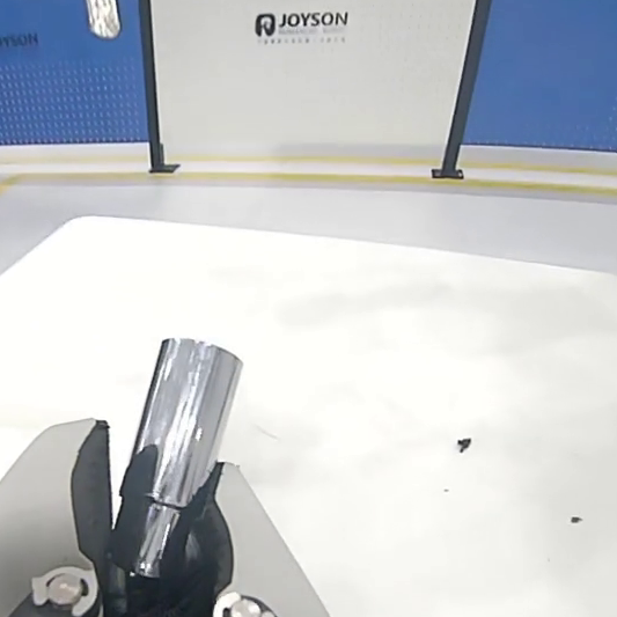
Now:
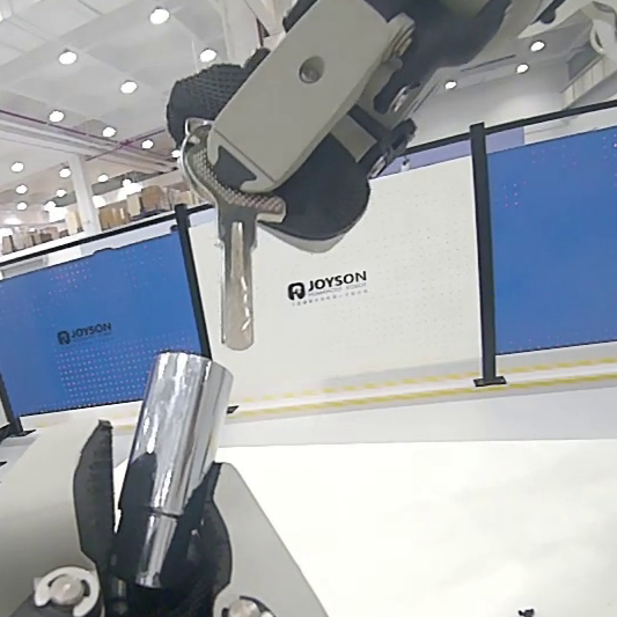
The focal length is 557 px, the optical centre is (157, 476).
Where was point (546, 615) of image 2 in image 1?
[481, 446]
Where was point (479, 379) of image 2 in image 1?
[438, 169]
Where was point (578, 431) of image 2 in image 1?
[517, 243]
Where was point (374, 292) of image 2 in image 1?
[352, 42]
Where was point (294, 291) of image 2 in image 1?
[262, 24]
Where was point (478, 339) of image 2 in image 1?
[448, 123]
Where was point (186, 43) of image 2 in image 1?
out of view
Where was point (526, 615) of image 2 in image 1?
[463, 444]
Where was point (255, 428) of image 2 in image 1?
[195, 196]
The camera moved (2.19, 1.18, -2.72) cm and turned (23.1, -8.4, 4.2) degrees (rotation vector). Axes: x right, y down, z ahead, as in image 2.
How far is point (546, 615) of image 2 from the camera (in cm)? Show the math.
Same point in image 1: (481, 446)
Lens distortion: too large to triangulate
Depth by eye: about 31.7 cm
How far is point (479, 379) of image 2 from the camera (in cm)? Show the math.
Same point in image 1: (438, 169)
Lens distortion: too large to triangulate
Depth by eye: about 279.6 cm
